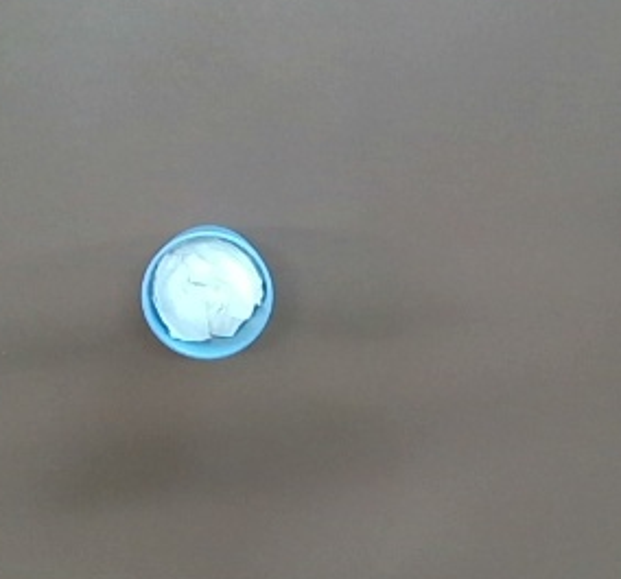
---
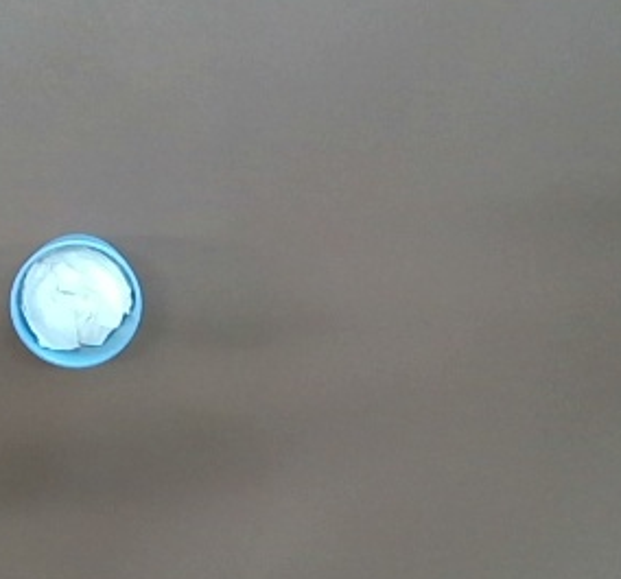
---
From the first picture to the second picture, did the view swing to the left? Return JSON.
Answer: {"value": "no"}
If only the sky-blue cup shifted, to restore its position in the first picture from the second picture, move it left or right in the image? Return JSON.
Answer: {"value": "right"}
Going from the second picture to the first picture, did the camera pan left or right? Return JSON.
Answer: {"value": "left"}
